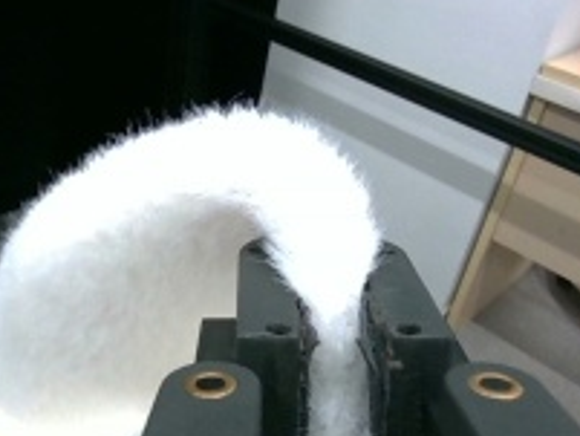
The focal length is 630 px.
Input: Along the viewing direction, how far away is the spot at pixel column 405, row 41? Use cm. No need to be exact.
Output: 143 centimetres
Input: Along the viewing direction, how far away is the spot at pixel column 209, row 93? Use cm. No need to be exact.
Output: 158 centimetres
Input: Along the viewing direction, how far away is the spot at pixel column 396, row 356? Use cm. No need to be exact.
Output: 8 centimetres
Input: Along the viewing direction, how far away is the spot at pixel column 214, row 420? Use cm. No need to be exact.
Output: 6 centimetres
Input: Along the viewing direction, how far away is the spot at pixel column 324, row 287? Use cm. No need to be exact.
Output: 10 centimetres
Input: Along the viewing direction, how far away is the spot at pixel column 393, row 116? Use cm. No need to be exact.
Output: 154 centimetres
